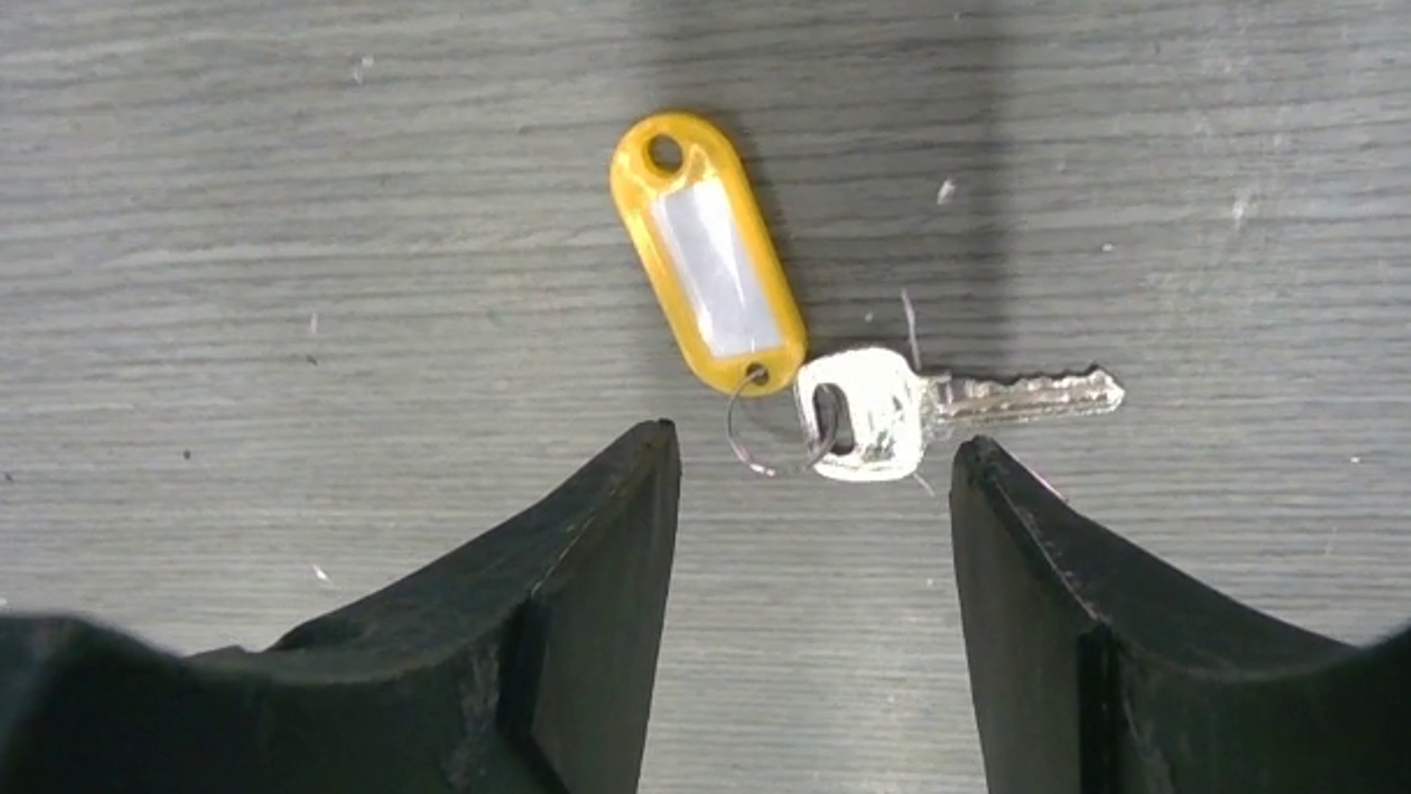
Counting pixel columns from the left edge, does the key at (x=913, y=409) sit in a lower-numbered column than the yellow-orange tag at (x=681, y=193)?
no
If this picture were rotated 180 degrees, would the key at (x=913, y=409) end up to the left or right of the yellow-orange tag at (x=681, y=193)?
left
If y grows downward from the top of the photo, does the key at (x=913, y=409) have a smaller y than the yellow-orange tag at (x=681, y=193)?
no
